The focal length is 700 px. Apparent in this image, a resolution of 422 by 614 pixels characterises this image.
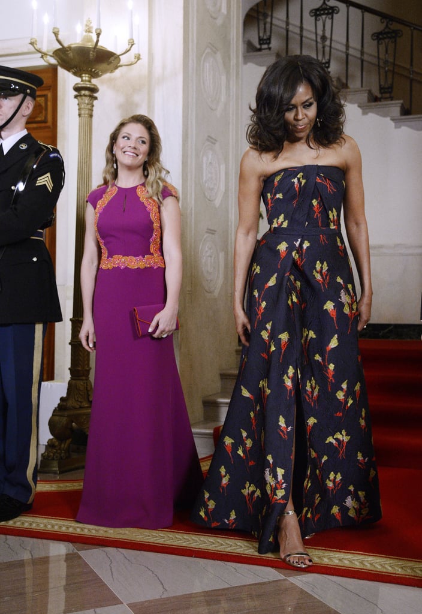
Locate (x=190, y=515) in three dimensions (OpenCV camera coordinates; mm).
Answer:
(-84, 846, 2854)

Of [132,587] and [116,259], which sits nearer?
[132,587]

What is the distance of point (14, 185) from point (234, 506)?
5.17 feet

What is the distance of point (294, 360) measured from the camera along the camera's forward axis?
8.44 ft

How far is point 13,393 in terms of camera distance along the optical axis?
2941mm

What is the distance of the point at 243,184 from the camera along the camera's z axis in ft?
8.86

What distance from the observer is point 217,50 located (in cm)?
456

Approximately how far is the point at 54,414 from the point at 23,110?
178 cm

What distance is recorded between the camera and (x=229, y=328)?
4789 mm

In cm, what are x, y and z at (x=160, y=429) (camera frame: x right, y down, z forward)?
(-21, 50, 290)

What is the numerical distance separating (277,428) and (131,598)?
0.77 metres

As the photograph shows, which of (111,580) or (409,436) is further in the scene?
(409,436)

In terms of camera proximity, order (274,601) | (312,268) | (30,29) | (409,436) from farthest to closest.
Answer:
1. (30,29)
2. (409,436)
3. (312,268)
4. (274,601)

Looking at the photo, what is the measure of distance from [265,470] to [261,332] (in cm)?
50

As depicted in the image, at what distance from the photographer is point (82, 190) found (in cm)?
390

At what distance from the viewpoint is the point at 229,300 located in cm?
474

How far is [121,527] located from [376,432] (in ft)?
5.56

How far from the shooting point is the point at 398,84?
27.0 feet

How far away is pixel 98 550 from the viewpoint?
2570mm

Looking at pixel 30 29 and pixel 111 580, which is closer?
pixel 111 580

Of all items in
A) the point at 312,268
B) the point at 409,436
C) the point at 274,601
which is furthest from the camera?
the point at 409,436

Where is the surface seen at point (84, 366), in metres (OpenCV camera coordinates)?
(-0.72, 0.34, 4.00)

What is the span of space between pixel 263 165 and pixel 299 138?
0.16 meters
